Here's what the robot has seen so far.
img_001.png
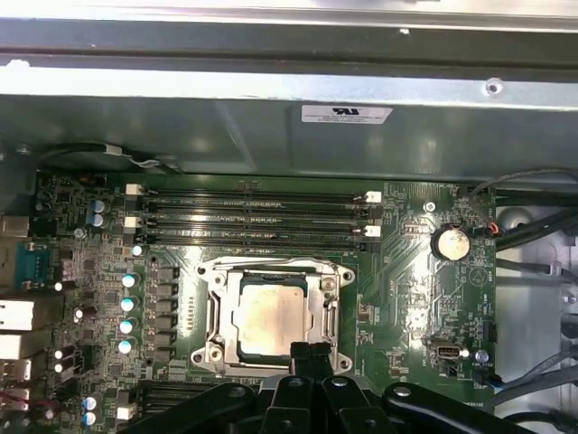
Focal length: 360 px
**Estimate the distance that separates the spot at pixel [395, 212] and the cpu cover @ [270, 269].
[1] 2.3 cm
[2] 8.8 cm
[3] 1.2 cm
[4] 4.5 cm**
[2]

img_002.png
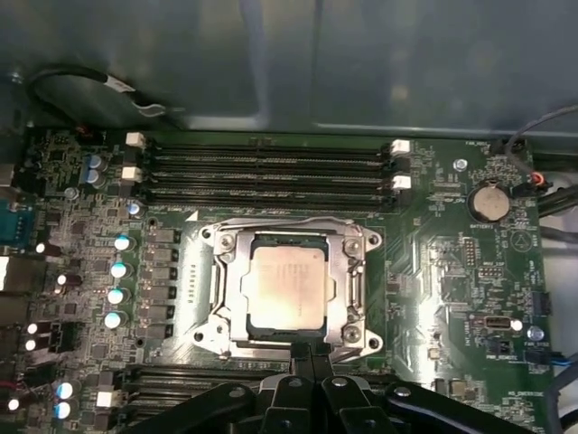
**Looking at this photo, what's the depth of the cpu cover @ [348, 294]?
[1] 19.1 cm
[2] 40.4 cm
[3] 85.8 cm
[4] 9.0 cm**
[1]

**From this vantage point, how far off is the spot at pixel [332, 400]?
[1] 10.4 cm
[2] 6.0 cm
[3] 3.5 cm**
[1]

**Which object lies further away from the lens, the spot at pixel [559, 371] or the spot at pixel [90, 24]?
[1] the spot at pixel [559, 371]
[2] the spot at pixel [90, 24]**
[1]

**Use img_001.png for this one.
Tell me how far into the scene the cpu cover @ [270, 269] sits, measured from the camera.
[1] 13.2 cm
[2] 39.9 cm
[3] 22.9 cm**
[3]

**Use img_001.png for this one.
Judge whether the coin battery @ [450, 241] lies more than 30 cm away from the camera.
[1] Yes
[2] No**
[2]

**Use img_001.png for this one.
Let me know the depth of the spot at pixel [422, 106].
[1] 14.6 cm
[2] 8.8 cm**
[2]

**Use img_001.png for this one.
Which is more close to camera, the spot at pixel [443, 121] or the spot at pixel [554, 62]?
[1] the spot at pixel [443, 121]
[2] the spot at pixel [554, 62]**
[2]

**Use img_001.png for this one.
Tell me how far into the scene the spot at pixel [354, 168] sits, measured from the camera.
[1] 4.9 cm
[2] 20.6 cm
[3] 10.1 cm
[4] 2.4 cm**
[2]

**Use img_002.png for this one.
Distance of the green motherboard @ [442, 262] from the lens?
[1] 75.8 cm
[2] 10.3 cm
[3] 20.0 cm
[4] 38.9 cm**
[3]

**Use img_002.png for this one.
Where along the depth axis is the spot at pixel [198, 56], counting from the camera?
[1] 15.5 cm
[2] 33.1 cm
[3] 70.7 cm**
[1]

